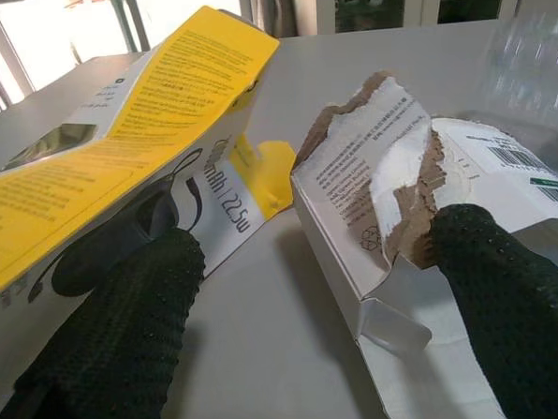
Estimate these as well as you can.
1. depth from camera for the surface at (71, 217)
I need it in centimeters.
Approx. 7.7 cm.
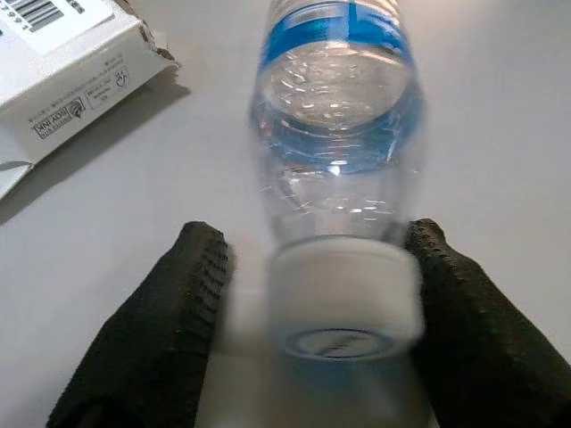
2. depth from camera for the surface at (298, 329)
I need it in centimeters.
Approx. 6.9 cm.
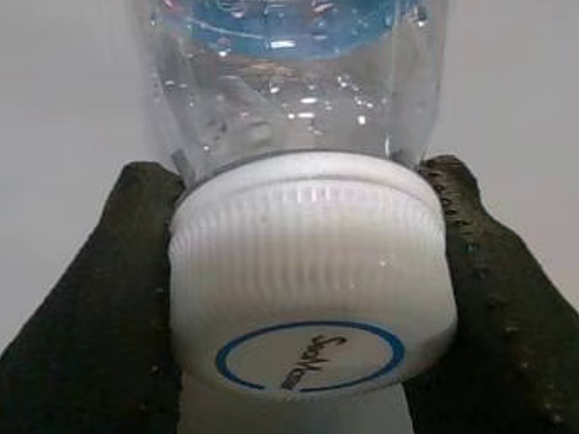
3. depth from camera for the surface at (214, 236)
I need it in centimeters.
Approx. 7.0 cm.
